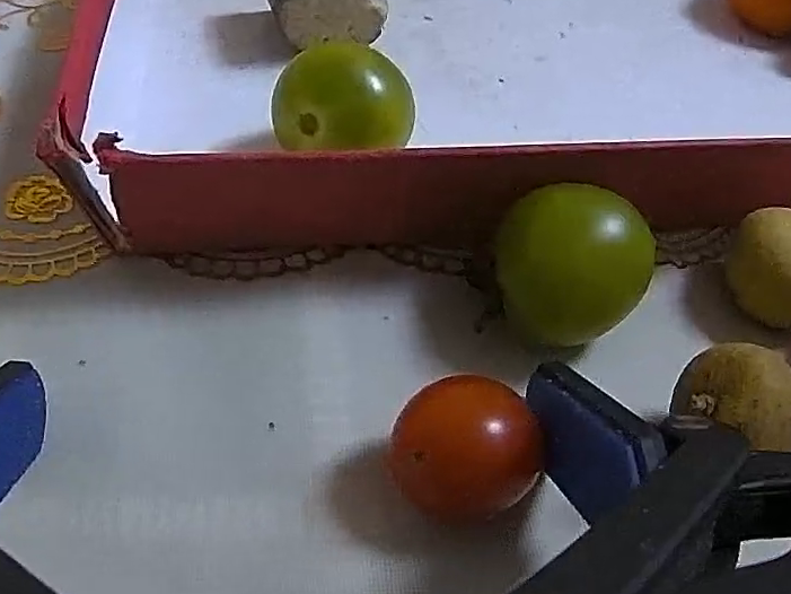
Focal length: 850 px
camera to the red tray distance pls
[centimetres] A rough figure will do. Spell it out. Seventeen centimetres
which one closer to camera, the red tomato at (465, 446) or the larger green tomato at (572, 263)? The red tomato
